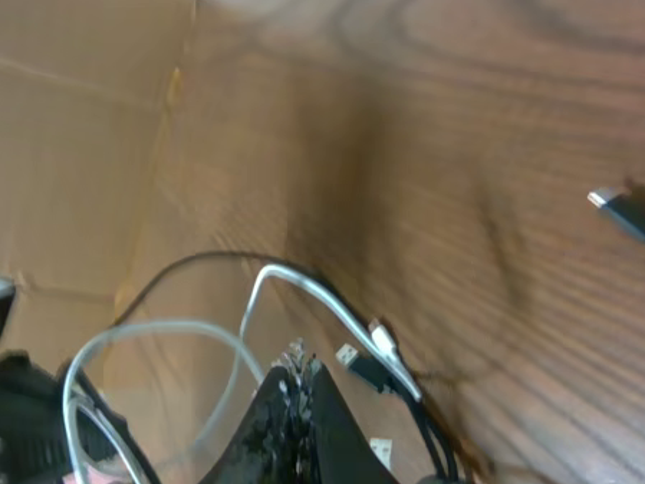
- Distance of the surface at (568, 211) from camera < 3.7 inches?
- no
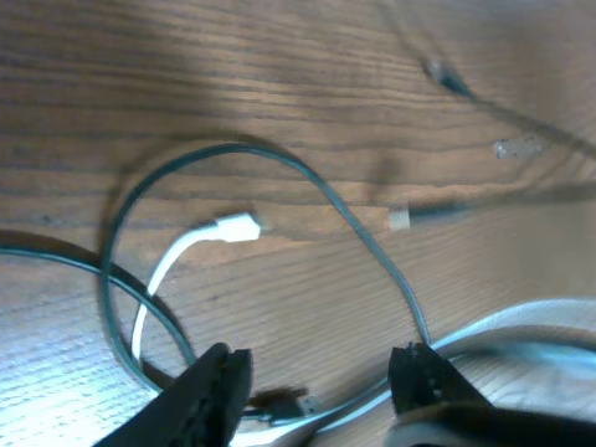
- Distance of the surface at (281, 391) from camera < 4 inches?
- no
